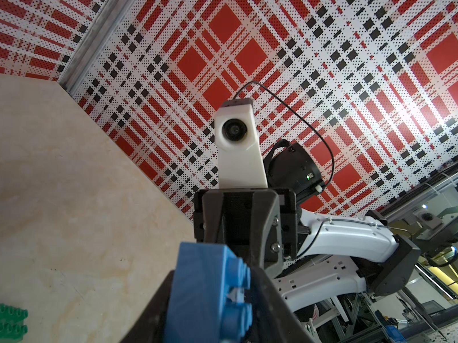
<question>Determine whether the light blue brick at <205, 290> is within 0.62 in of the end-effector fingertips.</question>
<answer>No.</answer>
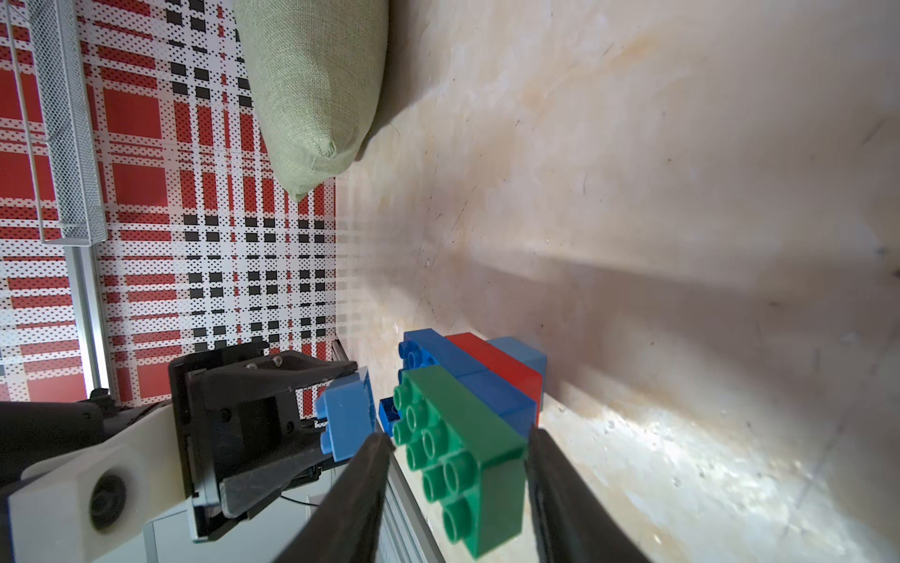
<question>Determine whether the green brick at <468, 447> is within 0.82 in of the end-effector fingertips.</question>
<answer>Yes.</answer>
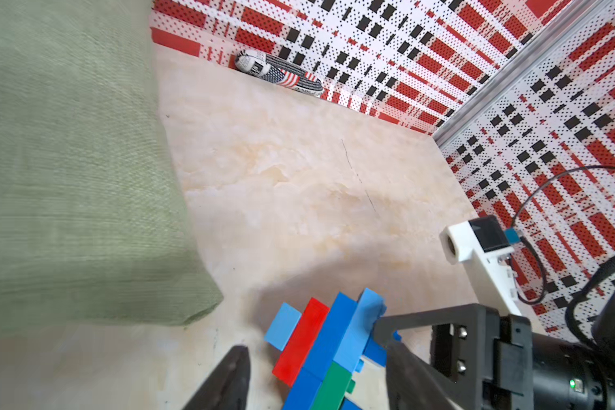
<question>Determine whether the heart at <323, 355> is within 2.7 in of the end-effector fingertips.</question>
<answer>No.</answer>
